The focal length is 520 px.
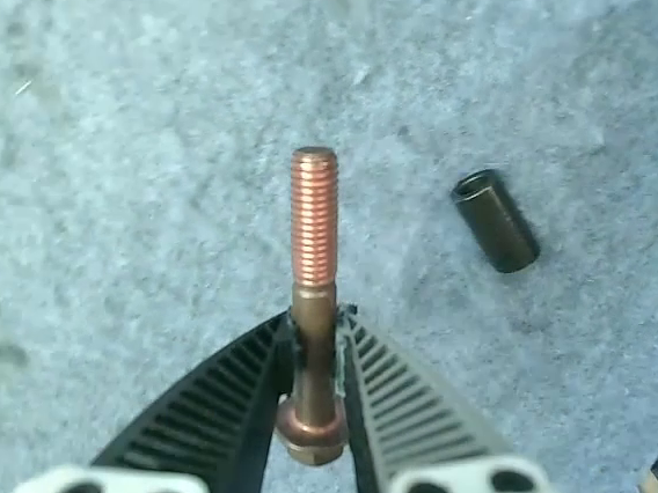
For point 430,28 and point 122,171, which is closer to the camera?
point 430,28

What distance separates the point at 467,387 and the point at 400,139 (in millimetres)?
113

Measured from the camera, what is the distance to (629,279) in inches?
7.90

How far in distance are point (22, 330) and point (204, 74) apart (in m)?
0.13

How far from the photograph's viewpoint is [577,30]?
162 millimetres

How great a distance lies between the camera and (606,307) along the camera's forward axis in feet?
0.68

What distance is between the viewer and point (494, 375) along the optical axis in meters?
0.22

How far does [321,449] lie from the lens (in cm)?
12.5

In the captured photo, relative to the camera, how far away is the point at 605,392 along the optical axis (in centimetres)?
22.4

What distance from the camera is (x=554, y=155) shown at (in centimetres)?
18.0

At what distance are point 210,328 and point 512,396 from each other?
13.2cm

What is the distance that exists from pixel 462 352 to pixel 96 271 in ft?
0.49

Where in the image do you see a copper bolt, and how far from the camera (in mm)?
[314,230], 113 mm

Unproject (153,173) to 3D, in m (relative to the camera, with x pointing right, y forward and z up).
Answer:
(-0.062, 0.186, 0.026)

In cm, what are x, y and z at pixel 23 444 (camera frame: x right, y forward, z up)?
(-14.4, 24.8, -9.4)

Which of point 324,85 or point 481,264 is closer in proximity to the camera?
point 324,85

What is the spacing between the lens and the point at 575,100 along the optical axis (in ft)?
0.56

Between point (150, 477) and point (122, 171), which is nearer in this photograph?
point (150, 477)
